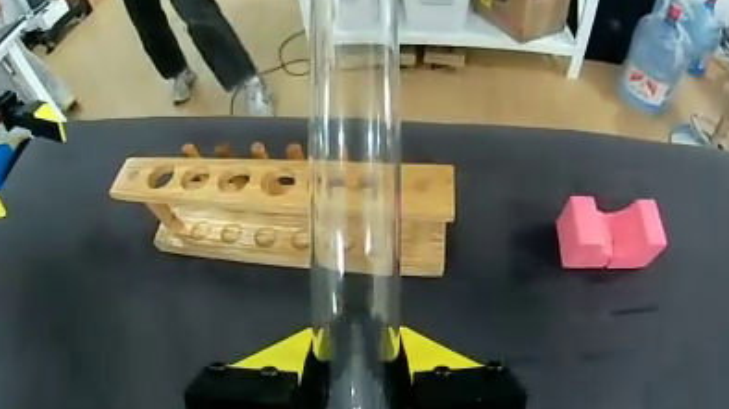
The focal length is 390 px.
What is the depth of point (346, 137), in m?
0.094
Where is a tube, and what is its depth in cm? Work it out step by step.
Location: (352, 0)
Opposite edges: (311, 259), (398, 259)
Apparent size = 398 - 311 = 87 px
Actual size ≈ 2.2 cm
Distance from the camera = focal length * actual size / apparent size = 390 * 2.2 / 87 = 9.9 cm
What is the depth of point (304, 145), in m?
0.367
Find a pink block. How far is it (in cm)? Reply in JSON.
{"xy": [583, 235], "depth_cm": 24.2}
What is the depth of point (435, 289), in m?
0.272
